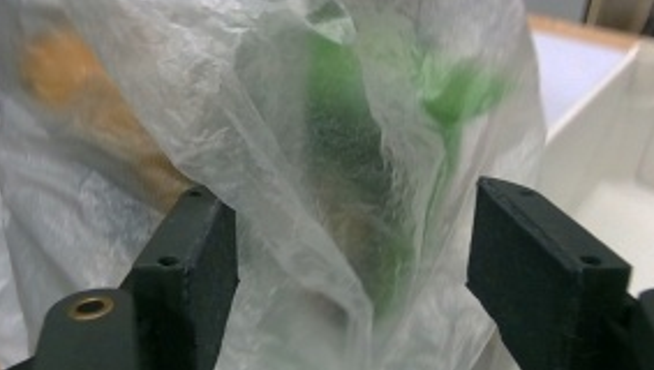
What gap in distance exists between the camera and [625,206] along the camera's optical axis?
11.26 inches

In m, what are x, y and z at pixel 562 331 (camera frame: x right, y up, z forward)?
(0.034, -0.021, 0.073)

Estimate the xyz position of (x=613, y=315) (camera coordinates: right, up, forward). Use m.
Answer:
(0.040, -0.018, 0.072)

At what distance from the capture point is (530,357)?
8.2cm

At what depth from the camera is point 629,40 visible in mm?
491

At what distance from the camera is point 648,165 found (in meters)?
0.293

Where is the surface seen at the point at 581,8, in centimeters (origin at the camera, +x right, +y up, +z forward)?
(69.0, 48.1, 137.4)

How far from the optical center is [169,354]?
0.234 ft

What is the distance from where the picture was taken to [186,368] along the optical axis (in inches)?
2.83

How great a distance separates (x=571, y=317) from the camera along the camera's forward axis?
0.072m

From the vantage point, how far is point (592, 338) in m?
0.072

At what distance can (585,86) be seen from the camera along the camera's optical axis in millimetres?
396
